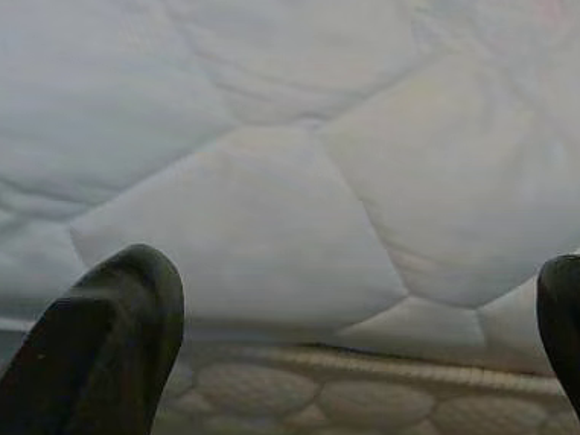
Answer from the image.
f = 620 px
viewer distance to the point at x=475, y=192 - 0.280 m.
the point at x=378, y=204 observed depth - 0.272 m.
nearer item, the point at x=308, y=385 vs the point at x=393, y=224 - The point at x=393, y=224.
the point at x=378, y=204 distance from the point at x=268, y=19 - 0.106 m.
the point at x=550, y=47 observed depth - 0.323 m.
